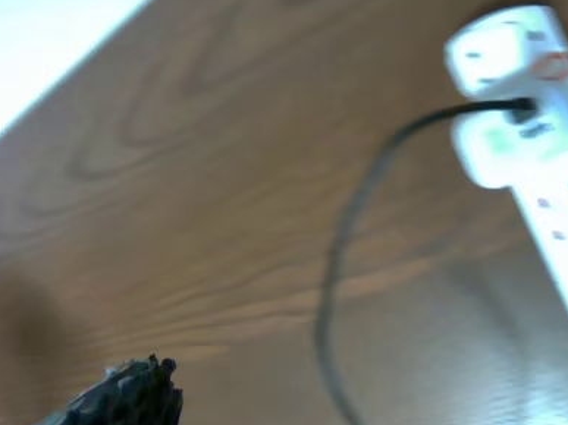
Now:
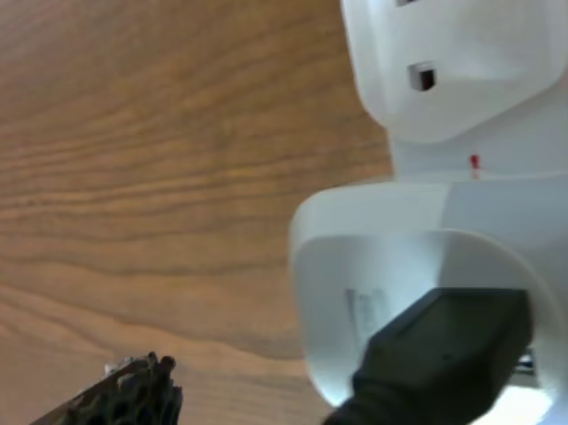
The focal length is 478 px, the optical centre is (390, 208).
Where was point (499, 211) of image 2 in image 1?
[521, 94]
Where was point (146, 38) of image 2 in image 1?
[334, 121]
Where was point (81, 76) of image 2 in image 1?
[292, 152]
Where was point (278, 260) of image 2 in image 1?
[422, 199]
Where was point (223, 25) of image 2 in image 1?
[378, 102]
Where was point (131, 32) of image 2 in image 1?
[324, 121]
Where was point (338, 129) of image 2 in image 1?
[442, 126]
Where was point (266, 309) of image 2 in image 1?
[419, 229]
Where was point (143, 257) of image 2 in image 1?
[337, 237]
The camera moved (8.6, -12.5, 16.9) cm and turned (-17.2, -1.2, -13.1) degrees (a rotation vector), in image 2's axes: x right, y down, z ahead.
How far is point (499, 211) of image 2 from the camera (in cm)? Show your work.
Match in image 1: (521, 94)
Lens distortion: small
Corrected for the turn = (521, 94) rotated by (17.2, 1.2, 13.1) degrees = (591, -34)
Parallax in y = -34 - 211 = -245 px
Pixels from centre = -34 - 208 = -242 px
Depth = (focal length × move down - pixels from centre × move ahead) / parallax = (478 × (-12.5) - (-242) × 16.9) / (-245) = (-5975 - (-4089.8)) / (-245) = -1885.2 / (-245) = 7.7 cm
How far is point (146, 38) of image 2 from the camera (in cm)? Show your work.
Match in image 1: (334, 121)
Lens distortion: small
Corrected for the turn = (334, 121) rotated by (17.2, 1.2, 13.1) degrees = (380, -50)
Parallax in x = 380 - 146 = 234 px
Pixels from centre = 380 - 390 = -10 px
Depth = (focal length × move right - pixels from centre × move ahead) / parallax = (478 × 8.6 - (-10) × 16.9) / 234 = (4110.8 - (-169)) / 234 = 4279.8 / 234 = 18.3 cm
